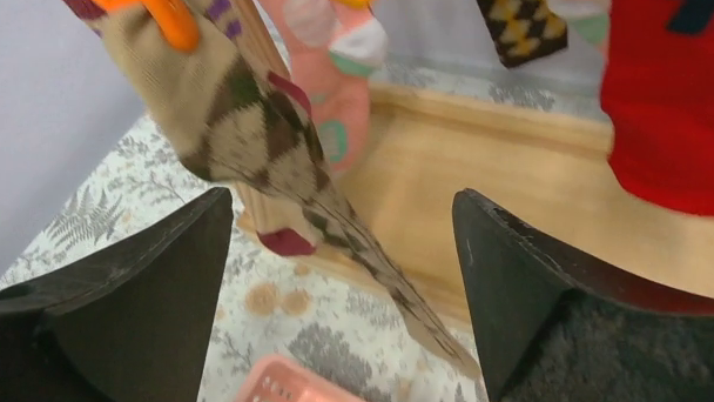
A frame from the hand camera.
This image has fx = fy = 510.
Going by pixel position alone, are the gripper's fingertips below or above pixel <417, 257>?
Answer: above
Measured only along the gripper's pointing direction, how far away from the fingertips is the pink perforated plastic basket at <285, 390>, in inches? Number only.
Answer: 1.4
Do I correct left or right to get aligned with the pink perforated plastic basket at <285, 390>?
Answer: left
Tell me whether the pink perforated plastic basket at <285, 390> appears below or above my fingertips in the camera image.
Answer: below
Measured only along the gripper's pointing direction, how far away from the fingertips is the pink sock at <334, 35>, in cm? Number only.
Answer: 26.4
